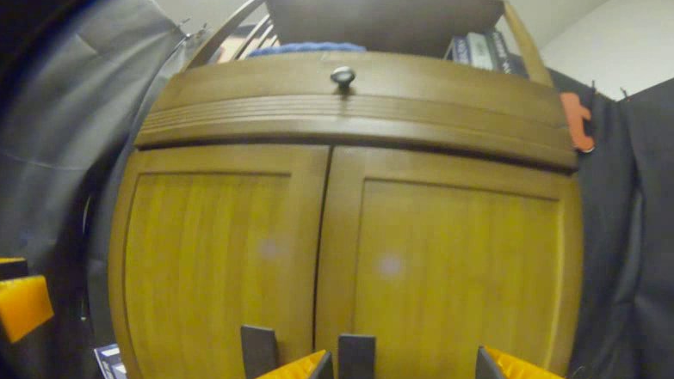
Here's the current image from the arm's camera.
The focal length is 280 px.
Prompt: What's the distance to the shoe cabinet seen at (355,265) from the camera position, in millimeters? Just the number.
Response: 213

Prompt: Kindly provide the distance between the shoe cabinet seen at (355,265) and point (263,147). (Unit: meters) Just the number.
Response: 0.15

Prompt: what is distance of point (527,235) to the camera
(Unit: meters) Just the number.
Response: 0.20

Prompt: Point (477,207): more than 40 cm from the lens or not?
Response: Nope

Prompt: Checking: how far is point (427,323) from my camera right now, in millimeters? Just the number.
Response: 193

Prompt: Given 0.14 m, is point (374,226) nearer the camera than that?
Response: Nope

